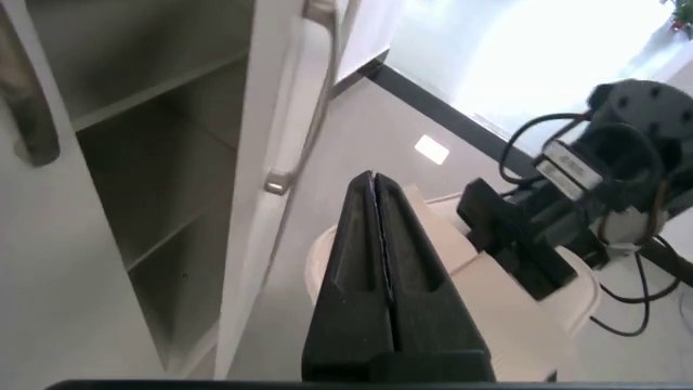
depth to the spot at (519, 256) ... 28 centimetres
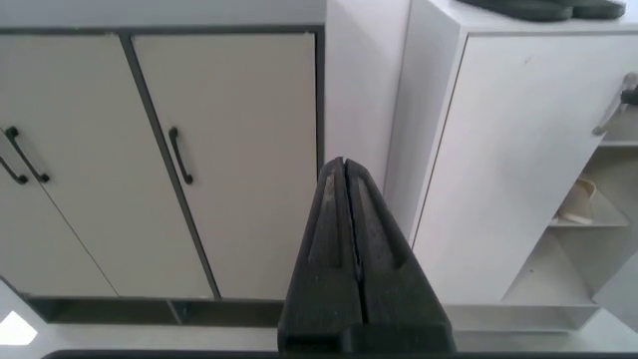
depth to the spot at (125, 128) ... 40 centimetres
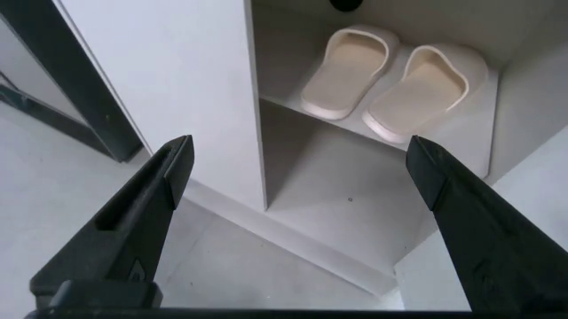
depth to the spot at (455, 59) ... 34 centimetres
